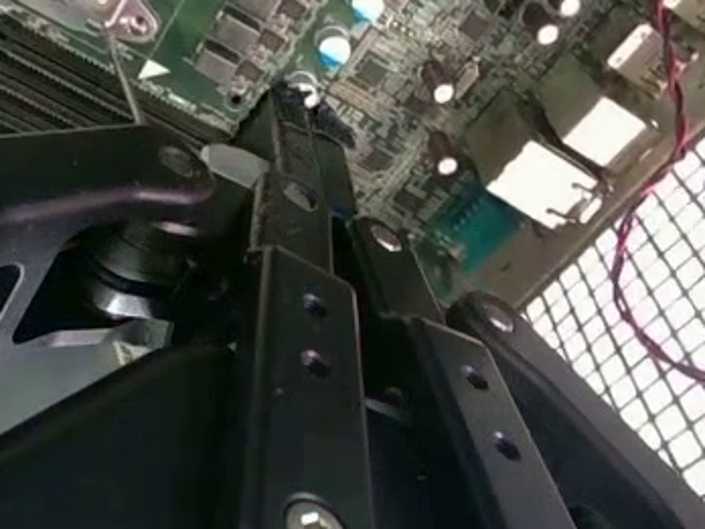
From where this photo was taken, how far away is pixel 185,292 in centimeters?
About 11.1 centimetres
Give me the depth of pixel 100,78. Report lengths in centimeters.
About 20.4 centimetres
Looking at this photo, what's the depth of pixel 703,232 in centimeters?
About 17.7 centimetres
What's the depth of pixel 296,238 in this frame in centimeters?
About 11.0 centimetres
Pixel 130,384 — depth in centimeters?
About 7.7 centimetres
